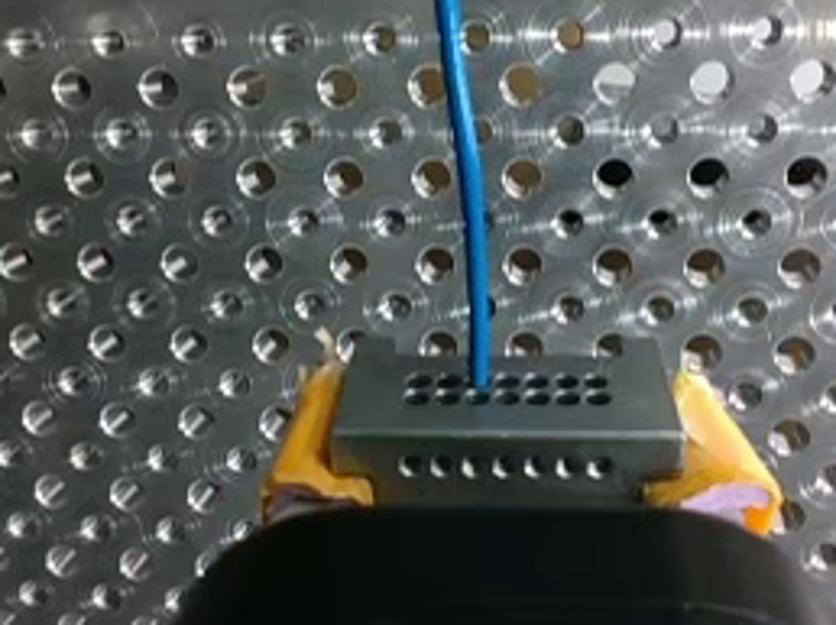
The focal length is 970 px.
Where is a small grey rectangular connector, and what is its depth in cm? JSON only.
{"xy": [562, 438], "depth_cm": 11.2}
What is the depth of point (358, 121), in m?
0.214
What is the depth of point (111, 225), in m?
0.226
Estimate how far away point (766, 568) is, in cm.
8.0
